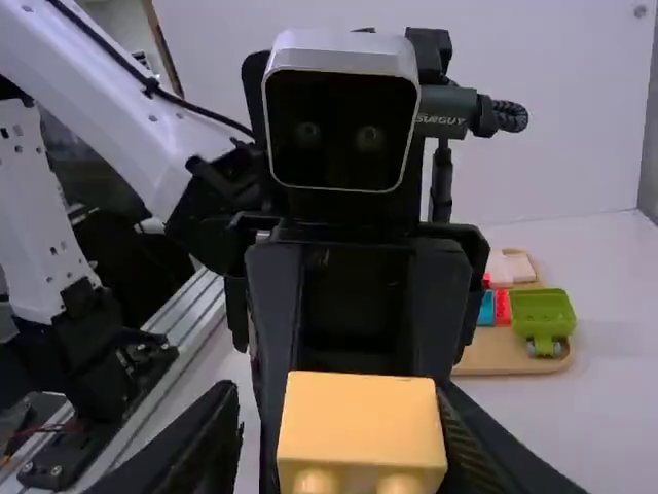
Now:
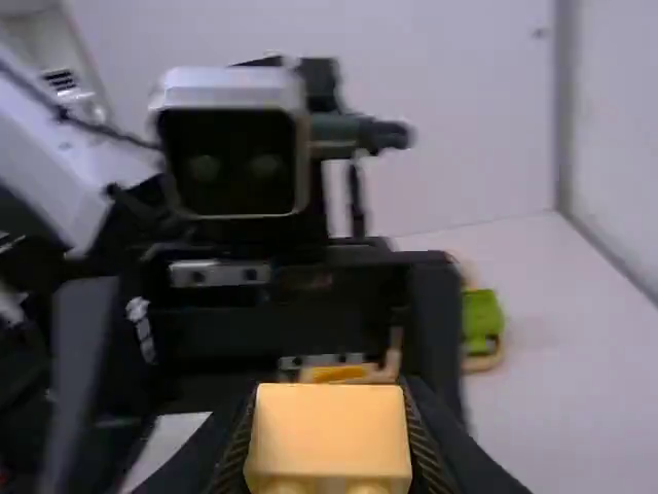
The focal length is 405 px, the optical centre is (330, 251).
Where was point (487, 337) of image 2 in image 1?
[554, 339]
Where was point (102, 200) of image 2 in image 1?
[185, 172]
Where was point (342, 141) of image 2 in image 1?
[452, 118]
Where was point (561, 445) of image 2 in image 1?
[635, 462]
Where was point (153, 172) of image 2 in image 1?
[234, 147]
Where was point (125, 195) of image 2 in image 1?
[207, 167]
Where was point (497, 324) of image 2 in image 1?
[566, 327]
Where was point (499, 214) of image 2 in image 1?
[571, 211]
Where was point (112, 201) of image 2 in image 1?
[194, 173]
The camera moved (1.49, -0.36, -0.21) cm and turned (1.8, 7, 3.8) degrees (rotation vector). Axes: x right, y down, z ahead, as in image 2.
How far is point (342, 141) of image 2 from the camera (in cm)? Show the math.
Match in image 1: (452, 118)
Lens distortion: small
Without the rotation = (452, 118) rotated by (-1.8, -7, -3.8) degrees = (391, 129)
Parallax in x = 391 - 342 = 49 px
Pixels from centre = 391 - 330 = 61 px
Depth = (focal length × move right - pixels from centre × move ahead) / parallax = (405 × 1.49 - 61 × (-0.21)) / 49 = (603.45 - (-12.81)) / 49 = 616.26 / 49 = 12.6 cm
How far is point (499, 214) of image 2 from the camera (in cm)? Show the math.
Match in image 1: (571, 211)
Lens distortion: small
Without the rotation = (571, 211) rotated by (-1.8, -7, -3.8) degrees = (505, 213)
Parallax in x = 505 - 499 = 6 px, too small to triangulate
Depth ≈ 76.5 cm
